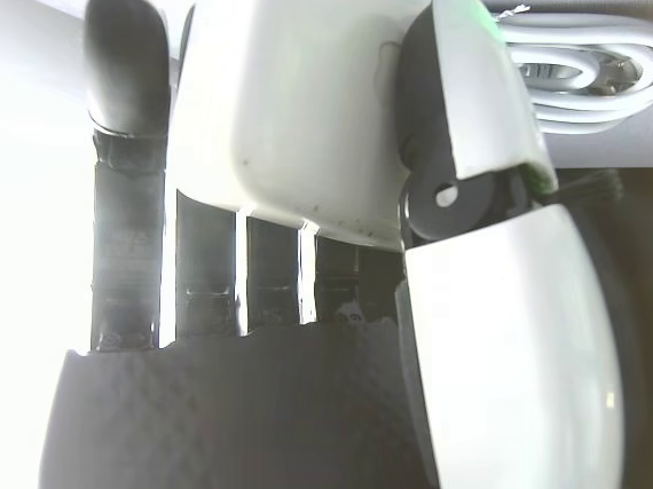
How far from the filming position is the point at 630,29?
0.514 ft

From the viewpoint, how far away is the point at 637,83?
18.0 centimetres

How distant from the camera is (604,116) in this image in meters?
0.188

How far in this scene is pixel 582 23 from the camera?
16.2cm

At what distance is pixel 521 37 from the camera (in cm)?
16.5

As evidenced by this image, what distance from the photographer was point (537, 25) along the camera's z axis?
16.6cm

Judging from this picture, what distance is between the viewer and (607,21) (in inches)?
6.30

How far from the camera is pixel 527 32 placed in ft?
0.540
